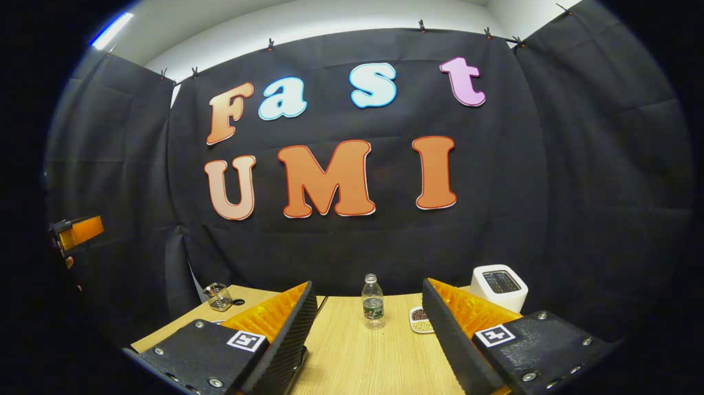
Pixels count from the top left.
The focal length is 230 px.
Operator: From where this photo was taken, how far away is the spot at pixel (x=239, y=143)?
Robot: The camera is 33.5in from the spot at pixel (x=239, y=143).
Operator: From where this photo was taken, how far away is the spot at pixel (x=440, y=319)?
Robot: The camera is 3.9in from the spot at pixel (x=440, y=319).
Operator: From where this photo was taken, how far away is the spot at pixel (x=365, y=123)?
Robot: The camera is 30.6in from the spot at pixel (x=365, y=123).
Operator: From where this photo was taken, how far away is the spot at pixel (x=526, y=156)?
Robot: The camera is 27.4in from the spot at pixel (x=526, y=156).
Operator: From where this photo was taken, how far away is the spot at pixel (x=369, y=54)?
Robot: The camera is 29.9in from the spot at pixel (x=369, y=54).
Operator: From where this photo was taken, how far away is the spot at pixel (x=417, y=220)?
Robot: The camera is 31.0in from the spot at pixel (x=417, y=220).
